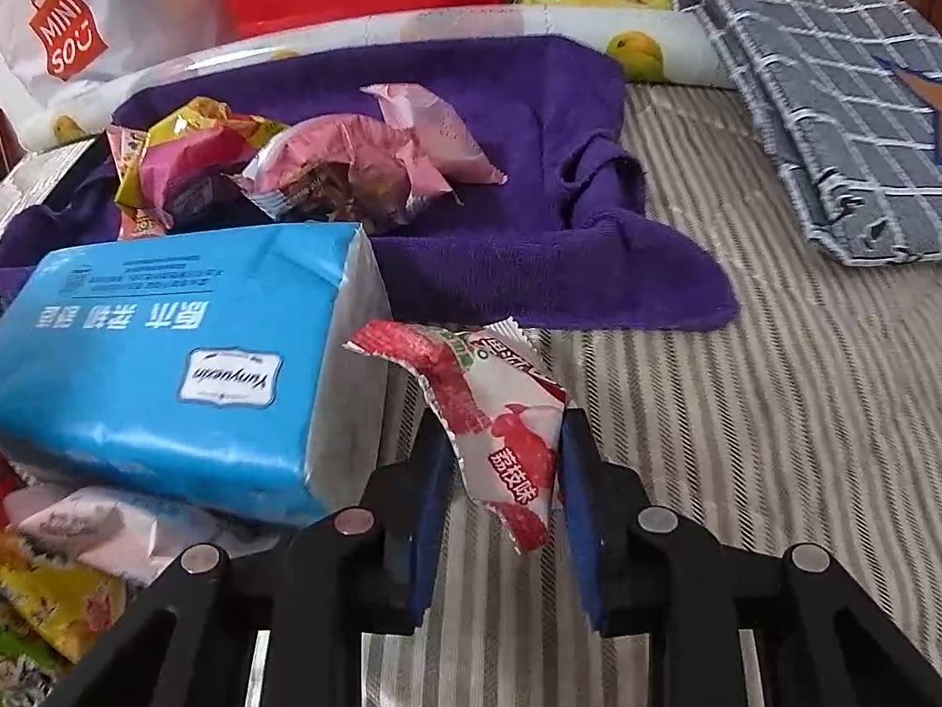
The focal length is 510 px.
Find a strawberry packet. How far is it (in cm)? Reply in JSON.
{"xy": [485, 385], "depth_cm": 11.4}
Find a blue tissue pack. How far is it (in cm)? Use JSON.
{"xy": [189, 367], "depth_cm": 11.3}
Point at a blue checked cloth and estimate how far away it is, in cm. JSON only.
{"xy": [896, 164], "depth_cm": 22.3}
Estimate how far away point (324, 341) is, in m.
0.12
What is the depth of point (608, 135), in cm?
22.1
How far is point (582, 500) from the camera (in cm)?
8.6
